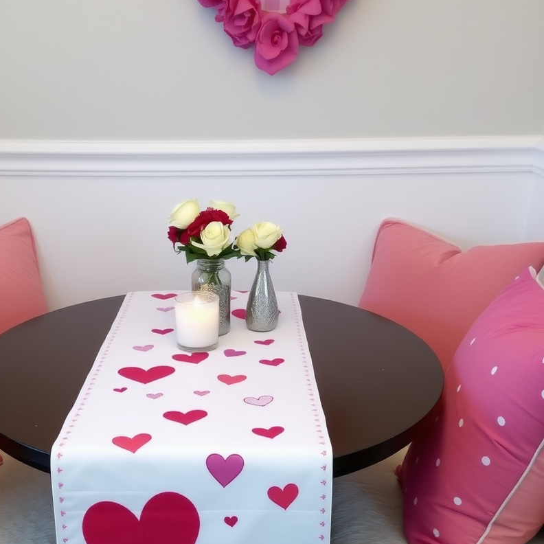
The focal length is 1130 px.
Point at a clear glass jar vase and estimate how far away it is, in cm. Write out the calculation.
Location: (214, 284)
Opposite edges: (205, 257), (229, 330)
Size in pixels = sqrt((229 - 205)^2 + (330 - 257)^2) = 77 px
Real size ≈ 13.5 cm
Depth = focal length * real size / size in pixels = 1130 * 13.5 / 77 = 198.1 cm
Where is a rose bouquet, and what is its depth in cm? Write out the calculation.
Location: (203, 230)
Opposite edges: (170, 224), (231, 235)
Size in pixels = sqrt((231 - 170)^2 + (235 - 224)^2) = 62 px
Real size ≈ 10.4 cm
Depth = focal length * real size / size in pixels = 1130 * 10.4 / 62 = 189.5 cm
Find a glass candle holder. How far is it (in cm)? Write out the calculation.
Location: (197, 320)
Opposite edges: (195, 352), (199, 290)
Size in pixels = sqrt((199 - 195)^2 + (352 - 290)^2) = 62 px
Real size ≈ 10.7 cm
Depth = focal length * real size / size in pixels = 1130 * 10.7 / 62 = 195.0 cm
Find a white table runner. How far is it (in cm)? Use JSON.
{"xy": [196, 511], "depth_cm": 165.7}
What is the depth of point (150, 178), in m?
2.55
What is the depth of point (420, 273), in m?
2.35
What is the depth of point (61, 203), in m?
2.60
